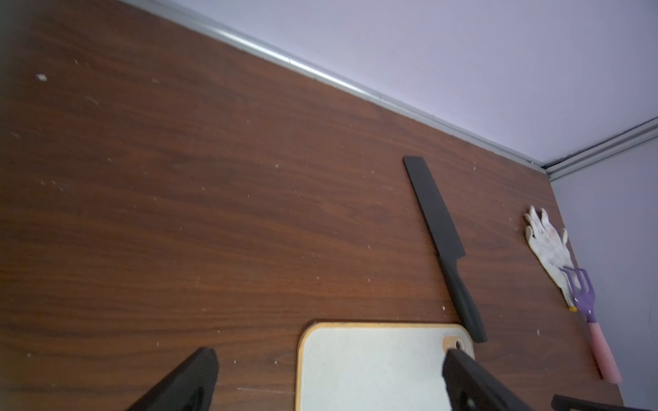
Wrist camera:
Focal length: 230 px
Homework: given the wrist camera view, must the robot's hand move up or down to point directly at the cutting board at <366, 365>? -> down
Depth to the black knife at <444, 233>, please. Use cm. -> 36.8 cm
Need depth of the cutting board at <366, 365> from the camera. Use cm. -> 25.9 cm
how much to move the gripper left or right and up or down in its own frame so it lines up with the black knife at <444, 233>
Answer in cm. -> 18.3 cm to the right, then 9.7 cm down
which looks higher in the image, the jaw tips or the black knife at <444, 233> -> the black knife at <444, 233>
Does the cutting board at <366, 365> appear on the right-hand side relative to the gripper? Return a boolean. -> true
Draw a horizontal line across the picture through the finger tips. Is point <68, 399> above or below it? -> below
